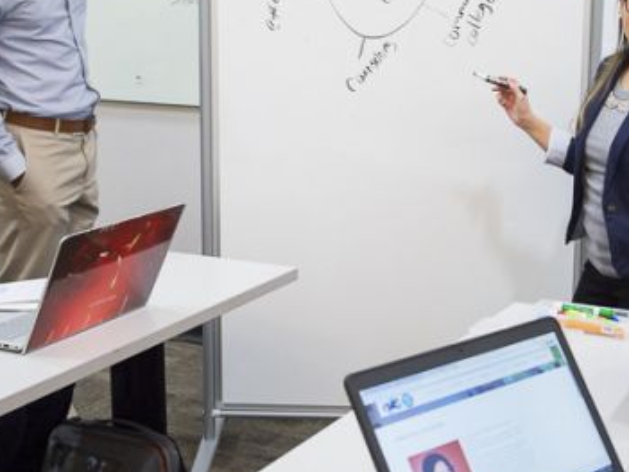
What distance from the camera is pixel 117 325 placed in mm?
2176

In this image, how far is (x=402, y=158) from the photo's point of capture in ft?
9.89

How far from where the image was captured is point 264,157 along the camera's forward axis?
307 centimetres

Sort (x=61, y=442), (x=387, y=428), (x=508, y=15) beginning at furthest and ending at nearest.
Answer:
(x=508, y=15), (x=61, y=442), (x=387, y=428)

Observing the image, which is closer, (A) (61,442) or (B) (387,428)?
(B) (387,428)

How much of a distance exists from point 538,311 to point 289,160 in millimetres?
1037

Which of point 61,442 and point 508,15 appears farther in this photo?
point 508,15

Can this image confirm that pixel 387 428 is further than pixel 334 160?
No

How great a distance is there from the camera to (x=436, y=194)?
302cm

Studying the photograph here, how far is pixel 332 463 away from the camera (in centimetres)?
158

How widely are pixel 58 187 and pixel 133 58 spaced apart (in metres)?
0.97

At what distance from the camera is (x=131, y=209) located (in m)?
4.24

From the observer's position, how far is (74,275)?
77.7 inches

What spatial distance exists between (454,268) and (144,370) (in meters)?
0.90

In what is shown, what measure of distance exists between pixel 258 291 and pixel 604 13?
1372 millimetres

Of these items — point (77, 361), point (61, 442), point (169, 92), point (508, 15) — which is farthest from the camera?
point (169, 92)

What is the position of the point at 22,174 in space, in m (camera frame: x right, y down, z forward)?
(-0.79, -0.17, 3.15)

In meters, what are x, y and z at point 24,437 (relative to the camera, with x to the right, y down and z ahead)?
(-0.66, 0.46, 2.67)

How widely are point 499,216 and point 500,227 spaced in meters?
0.03

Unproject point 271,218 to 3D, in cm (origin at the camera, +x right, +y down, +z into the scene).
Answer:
(-11, -5, 310)

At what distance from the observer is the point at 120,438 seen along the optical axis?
7.78 feet

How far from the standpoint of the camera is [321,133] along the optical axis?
303 centimetres

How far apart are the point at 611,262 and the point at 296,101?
937mm
